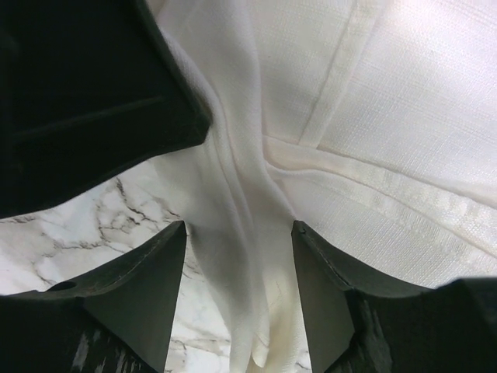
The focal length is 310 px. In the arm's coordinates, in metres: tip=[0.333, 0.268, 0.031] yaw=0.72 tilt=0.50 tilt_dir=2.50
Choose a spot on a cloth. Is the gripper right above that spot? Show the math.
Cloth: at (352, 109)
Spot straight below the gripper: (239, 223)
Gap right in the picture ≈ 0.050 m
Gap up in the picture ≈ 0.056 m
Picture right, in the arm's axes = (cos(yaw), sin(yaw)) = (cos(0.72), sin(0.72)) = (0.752, 0.659)
Picture up, in the arm's axes = (-sin(yaw), cos(yaw)) = (-0.659, 0.752)
Move = gap right * picture right + gap up * picture up = 0.050 * (0.752, 0.659) + 0.056 * (-0.659, 0.752) = (0.001, 0.075) m
New position = tip + move = (0.333, 0.268) + (0.001, 0.075) = (0.334, 0.343) m
Distance to move = sqrt(0.001^2 + 0.075^2) = 0.075 m
Lined up (within 0.02 m)? 0.075 >= 0.02, so no
